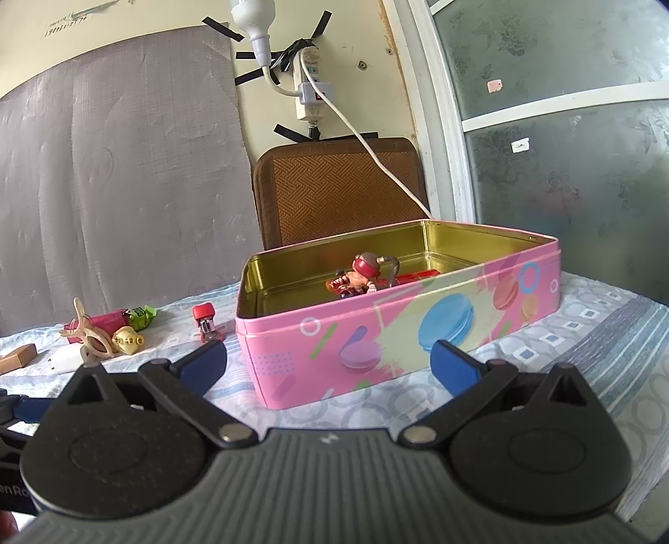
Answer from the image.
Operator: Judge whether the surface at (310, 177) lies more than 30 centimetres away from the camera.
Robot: Yes
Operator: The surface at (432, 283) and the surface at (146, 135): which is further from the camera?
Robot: The surface at (146, 135)
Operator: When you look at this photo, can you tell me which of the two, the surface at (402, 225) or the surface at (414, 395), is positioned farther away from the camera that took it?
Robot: The surface at (402, 225)
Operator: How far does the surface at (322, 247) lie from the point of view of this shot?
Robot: 48.9 centimetres
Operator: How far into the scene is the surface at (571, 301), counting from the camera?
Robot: 24.2 centimetres
